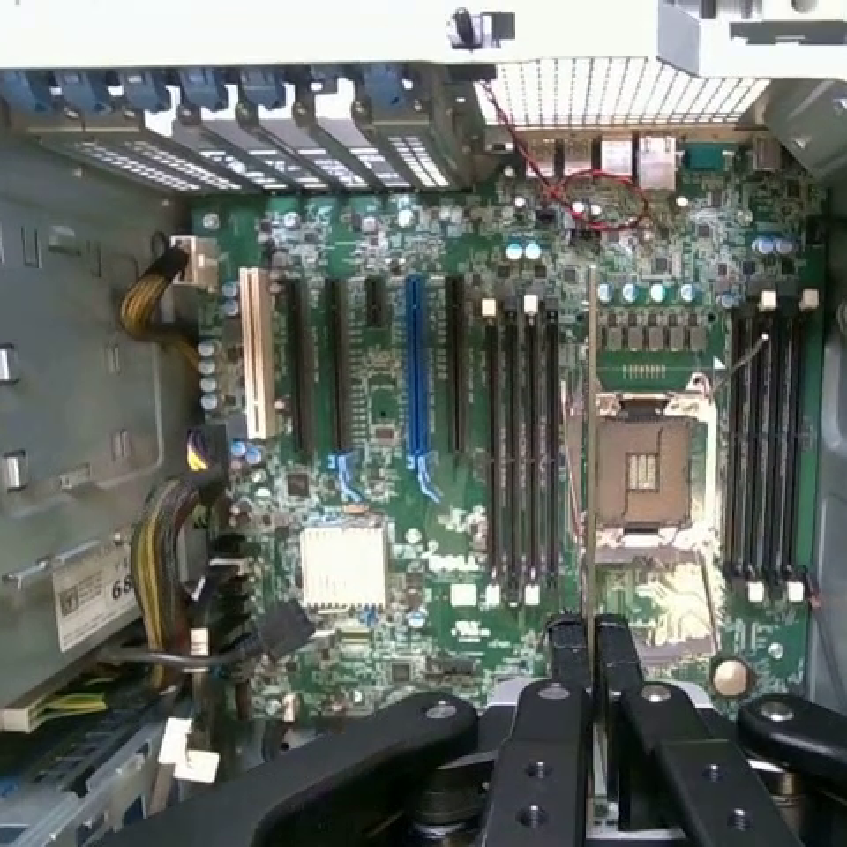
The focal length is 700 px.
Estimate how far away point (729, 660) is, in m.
0.371
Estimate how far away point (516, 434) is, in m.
0.360
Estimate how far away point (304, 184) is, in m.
0.335
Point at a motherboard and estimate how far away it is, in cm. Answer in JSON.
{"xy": [406, 396], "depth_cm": 36.1}
